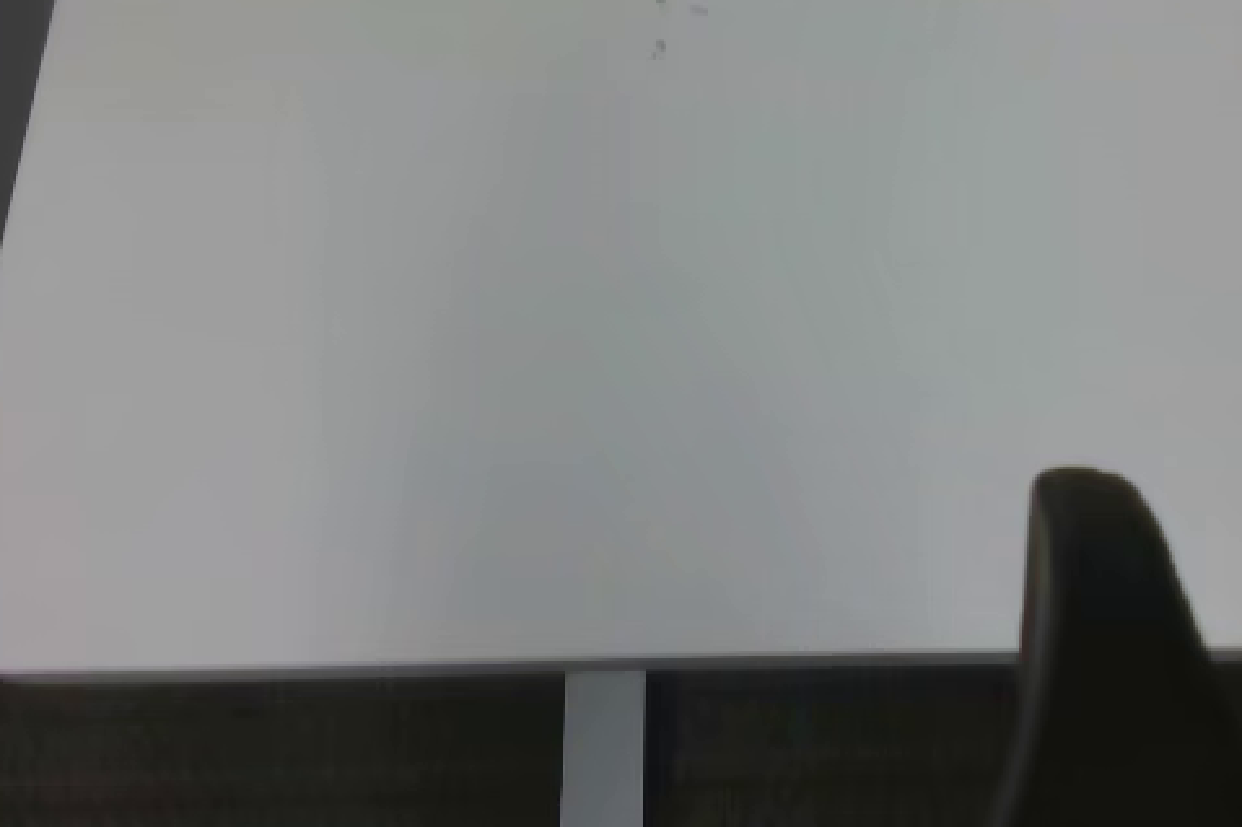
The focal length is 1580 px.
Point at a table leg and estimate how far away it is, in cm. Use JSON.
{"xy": [602, 773], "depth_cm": 118.3}
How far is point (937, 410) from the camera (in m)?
0.49
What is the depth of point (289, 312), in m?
0.52
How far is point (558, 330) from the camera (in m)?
0.51
